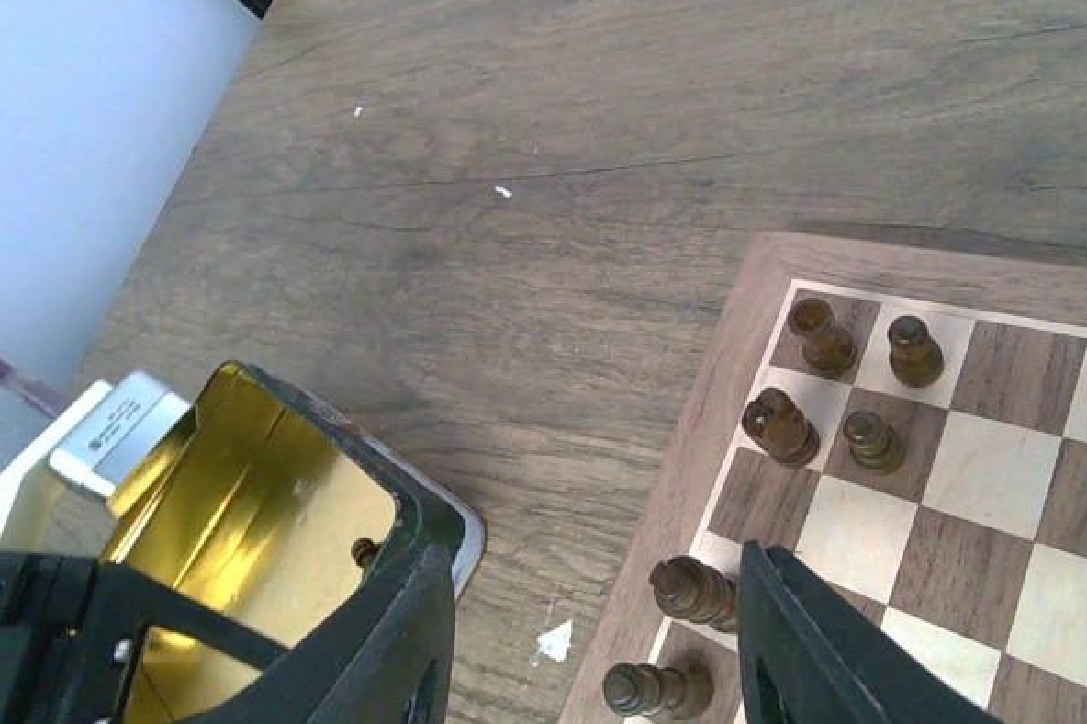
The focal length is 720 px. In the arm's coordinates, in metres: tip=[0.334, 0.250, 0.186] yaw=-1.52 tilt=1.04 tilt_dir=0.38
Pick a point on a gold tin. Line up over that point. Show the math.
Gold tin: at (256, 506)
Going straight down, the gripper lands at: (854, 675)
Offset right in the image: about -0.301 m
Offset up in the image: about 0.091 m
Image right, in the arm's axes = (cos(yaw), sin(yaw)) = (cos(-1.52), sin(-1.52)) = (0.051, -0.999)
Image up, in the arm's axes = (-sin(yaw), cos(yaw)) = (0.999, 0.051)
Move = offset right * image right + offset up * image up = -0.301 * (0.051, -0.999) + 0.091 * (0.999, 0.051) = (0.076, 0.305) m
New position = tip + move = (0.334, 0.250) + (0.076, 0.305) = (0.410, 0.555) m
Length of the move = sqrt(0.076^2 + 0.305^2) = 0.314 m
Lined up before moving (within 0.02 m)? 0.314 >= 0.02, so no
